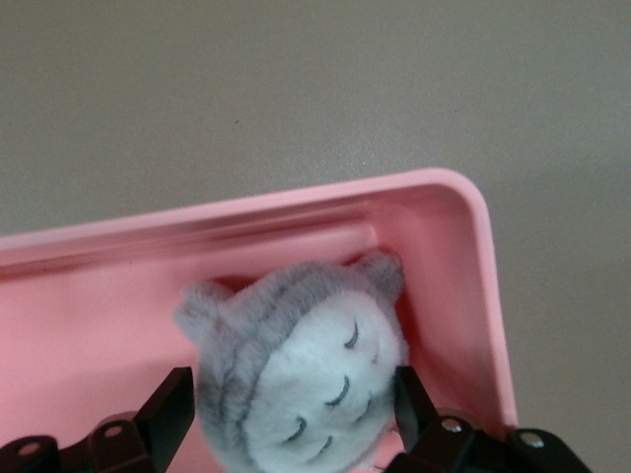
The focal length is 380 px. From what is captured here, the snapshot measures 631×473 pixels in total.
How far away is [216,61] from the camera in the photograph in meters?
0.192

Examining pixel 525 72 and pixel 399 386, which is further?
pixel 525 72

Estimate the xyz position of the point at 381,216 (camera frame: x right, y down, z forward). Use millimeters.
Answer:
(30, -10, 182)

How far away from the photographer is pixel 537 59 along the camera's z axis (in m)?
0.198

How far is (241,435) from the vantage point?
126 millimetres

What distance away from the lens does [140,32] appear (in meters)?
0.190

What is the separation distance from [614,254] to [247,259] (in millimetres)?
196

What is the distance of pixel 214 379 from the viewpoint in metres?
0.134

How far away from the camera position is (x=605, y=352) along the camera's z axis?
0.205 meters

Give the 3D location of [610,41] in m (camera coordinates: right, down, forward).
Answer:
(0.154, -0.103, 0.200)

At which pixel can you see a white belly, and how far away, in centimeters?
(297,374), 12.8 centimeters

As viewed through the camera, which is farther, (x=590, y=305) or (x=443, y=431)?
(x=590, y=305)

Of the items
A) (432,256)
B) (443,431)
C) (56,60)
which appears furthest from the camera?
(56,60)

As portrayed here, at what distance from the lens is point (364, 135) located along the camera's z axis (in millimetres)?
196

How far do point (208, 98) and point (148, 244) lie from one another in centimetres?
8.2

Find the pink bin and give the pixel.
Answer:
(297, 222)

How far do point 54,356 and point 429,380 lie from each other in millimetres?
185

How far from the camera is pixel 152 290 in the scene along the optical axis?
194 millimetres

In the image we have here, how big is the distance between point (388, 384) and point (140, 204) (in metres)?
0.146
